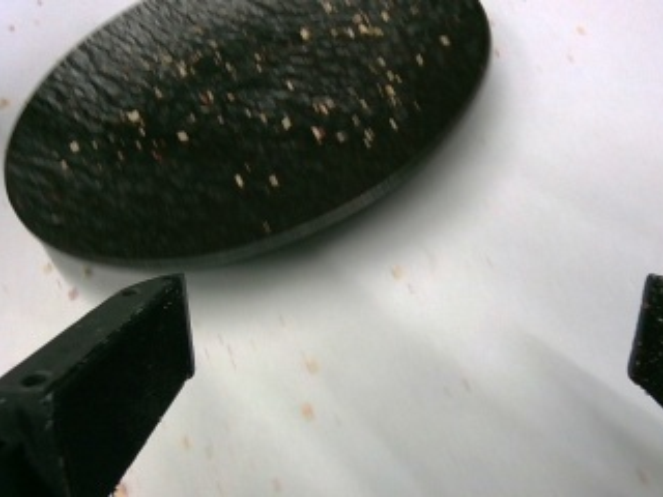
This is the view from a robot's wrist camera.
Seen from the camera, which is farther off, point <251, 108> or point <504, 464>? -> Point <251, 108>
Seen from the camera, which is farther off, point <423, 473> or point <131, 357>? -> Point <423, 473>
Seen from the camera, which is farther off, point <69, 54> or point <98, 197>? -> Point <69, 54>
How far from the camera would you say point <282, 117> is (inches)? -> Approx. 7.5 inches
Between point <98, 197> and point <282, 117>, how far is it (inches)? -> Approx. 3.1 inches
